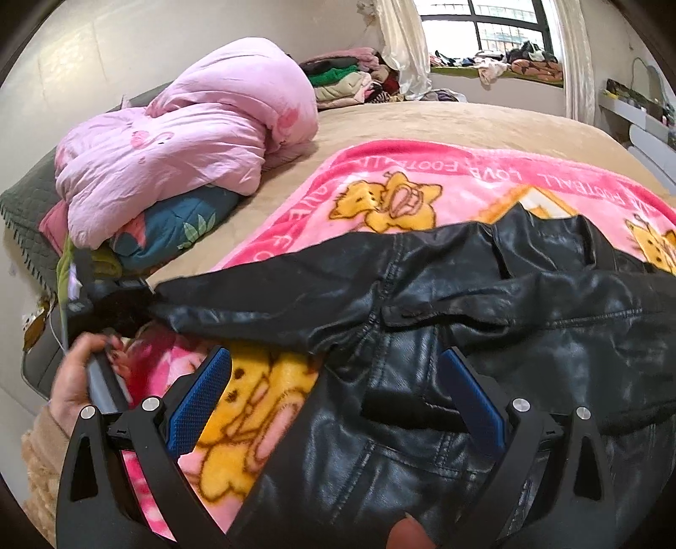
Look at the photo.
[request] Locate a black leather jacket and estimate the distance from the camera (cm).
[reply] x=465, y=338, 18.0 centimeters
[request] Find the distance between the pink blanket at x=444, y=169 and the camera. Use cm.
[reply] 47.7
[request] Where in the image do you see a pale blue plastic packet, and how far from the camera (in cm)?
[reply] no pale blue plastic packet visible
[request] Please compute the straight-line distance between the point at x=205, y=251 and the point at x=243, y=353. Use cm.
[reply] 33.3
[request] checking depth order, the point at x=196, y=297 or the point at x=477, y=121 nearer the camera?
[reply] point at x=196, y=297
